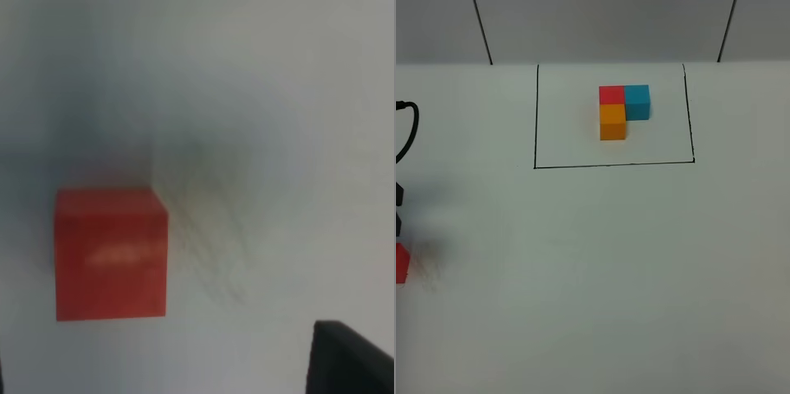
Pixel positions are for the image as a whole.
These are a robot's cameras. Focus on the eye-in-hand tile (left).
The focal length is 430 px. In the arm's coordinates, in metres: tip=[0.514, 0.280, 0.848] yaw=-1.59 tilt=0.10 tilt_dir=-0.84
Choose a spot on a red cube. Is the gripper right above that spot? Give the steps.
Red cube: at (111, 253)
Spot straight below the gripper: (138, 239)
Gap right in the picture ~ -0.011 m
Gap up in the picture ~ -0.006 m
Picture right, in the arm's axes = (cos(yaw), sin(yaw)) = (cos(-1.59), sin(-1.59)) = (-0.019, -1.000)
Picture up, in the arm's axes = (-sin(yaw), cos(yaw)) = (1.000, -0.019)
Move = gap right * picture right + gap up * picture up = -0.011 * (-0.019, -1.000) + (-0.006) * (1.000, -0.019) = (-0.006, 0.011) m
New position = tip + move = (0.514, 0.280) + (-0.006, 0.011) = (0.508, 0.291) m
Length of the move = sqrt((-0.006)**2 + 0.011**2) = 0.013 m
Lined up (within 0.02 m)? 0.013 < 0.02, so yes
